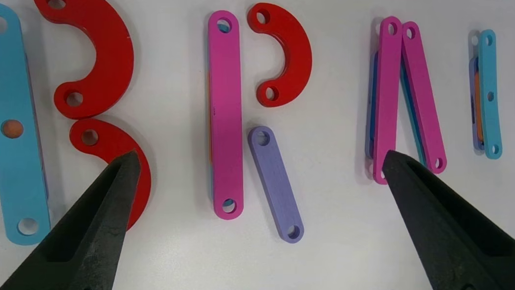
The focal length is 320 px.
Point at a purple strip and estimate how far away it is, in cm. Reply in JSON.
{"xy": [275, 183], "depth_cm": 22.0}
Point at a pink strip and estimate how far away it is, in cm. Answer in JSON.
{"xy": [225, 112], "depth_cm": 19.9}
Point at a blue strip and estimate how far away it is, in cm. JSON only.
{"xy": [10, 122], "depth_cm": 15.9}
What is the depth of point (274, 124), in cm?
22.5
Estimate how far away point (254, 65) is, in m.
0.216
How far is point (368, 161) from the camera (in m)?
0.259
